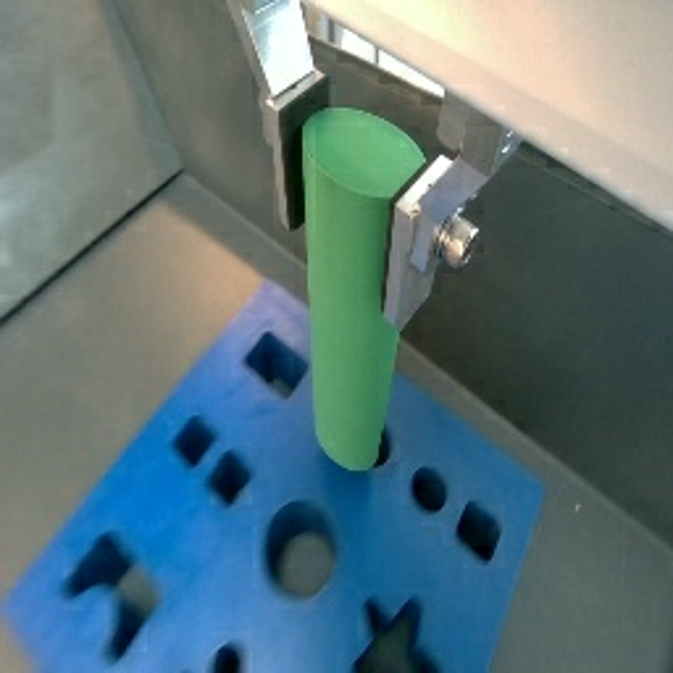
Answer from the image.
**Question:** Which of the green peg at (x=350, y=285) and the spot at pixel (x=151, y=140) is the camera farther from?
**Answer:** The spot at pixel (x=151, y=140).

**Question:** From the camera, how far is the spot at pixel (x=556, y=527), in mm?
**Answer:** 288 millimeters.

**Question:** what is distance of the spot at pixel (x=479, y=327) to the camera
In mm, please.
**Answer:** 313 millimeters.

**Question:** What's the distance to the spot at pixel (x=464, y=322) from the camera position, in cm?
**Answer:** 32 centimeters.

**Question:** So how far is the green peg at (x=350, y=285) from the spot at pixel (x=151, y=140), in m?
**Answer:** 0.40 meters.

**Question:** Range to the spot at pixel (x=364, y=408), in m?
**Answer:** 0.19 meters.

